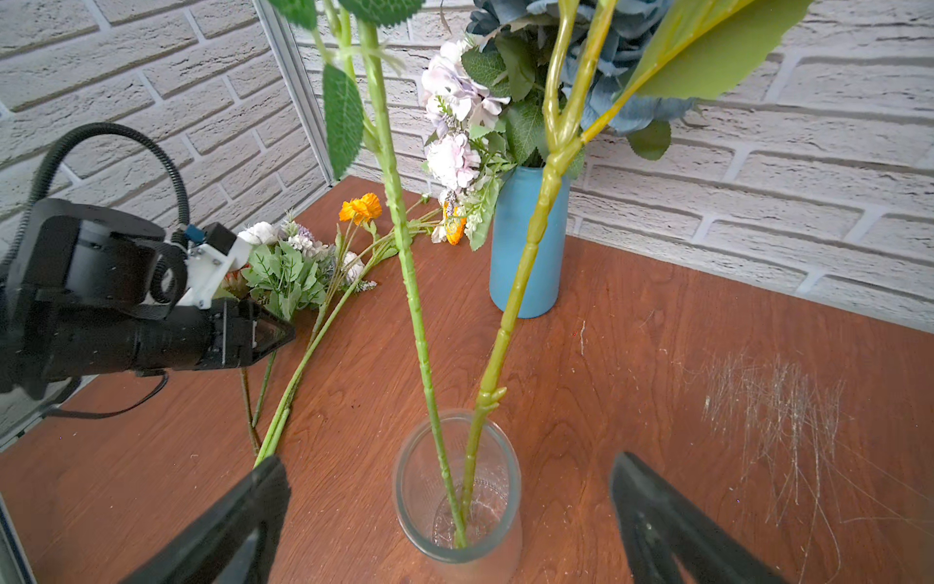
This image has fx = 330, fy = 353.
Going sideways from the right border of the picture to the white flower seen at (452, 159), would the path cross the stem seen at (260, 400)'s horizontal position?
No.
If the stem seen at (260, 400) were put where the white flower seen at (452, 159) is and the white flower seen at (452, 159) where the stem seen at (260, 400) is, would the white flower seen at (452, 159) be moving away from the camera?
Yes.
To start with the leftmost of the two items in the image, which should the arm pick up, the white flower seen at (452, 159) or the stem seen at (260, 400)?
The stem.
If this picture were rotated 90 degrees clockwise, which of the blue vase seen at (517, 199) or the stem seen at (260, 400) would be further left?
The stem.
